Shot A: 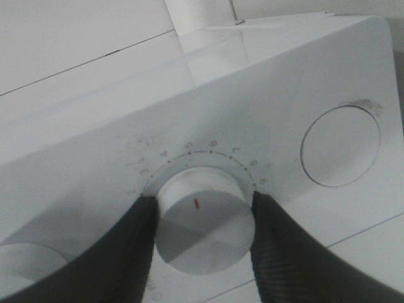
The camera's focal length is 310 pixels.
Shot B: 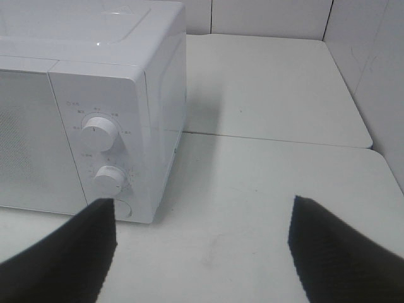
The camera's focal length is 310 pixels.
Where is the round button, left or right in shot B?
left
